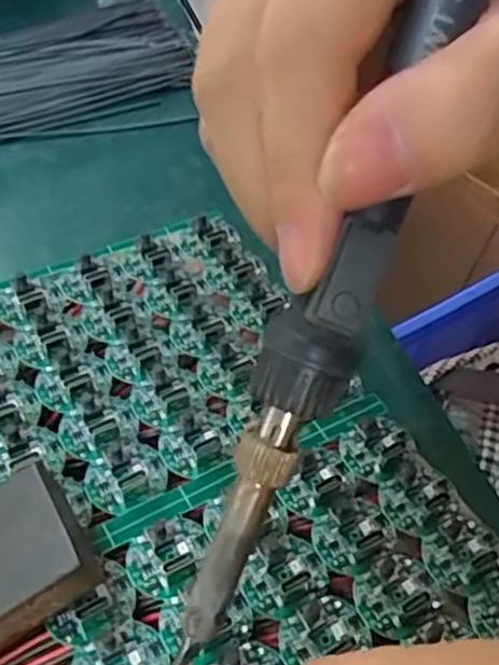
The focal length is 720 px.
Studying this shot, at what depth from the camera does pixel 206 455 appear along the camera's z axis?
20.3 cm

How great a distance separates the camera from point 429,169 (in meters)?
0.123

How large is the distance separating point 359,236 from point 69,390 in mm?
115

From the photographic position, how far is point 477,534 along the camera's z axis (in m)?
0.190

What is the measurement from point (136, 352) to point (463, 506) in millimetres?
106

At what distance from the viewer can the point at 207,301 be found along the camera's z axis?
24.2 centimetres

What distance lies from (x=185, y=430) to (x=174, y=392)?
0.014m

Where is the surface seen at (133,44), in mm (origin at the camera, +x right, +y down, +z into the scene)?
(-60, -148, 382)

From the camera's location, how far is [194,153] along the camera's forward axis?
33.3 cm

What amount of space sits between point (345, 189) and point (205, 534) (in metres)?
0.103

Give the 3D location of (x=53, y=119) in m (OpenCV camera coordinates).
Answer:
(-0.094, -0.102, 0.355)

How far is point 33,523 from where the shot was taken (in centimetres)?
16.3

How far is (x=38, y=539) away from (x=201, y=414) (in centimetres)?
6.4

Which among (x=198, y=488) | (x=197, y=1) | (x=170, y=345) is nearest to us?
(x=198, y=488)

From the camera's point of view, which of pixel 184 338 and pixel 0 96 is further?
pixel 0 96

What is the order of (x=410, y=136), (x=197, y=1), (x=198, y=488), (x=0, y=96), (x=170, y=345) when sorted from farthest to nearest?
(x=197, y=1) > (x=0, y=96) > (x=170, y=345) > (x=198, y=488) > (x=410, y=136)

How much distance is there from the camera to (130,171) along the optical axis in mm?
332

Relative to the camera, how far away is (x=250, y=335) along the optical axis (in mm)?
234

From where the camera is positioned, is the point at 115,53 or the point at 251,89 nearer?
the point at 251,89

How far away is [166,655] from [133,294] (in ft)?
0.383

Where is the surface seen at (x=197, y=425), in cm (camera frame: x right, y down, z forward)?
(-1.5, 2.7, 20.9)

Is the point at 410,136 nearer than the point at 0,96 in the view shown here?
Yes

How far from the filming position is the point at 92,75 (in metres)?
0.368
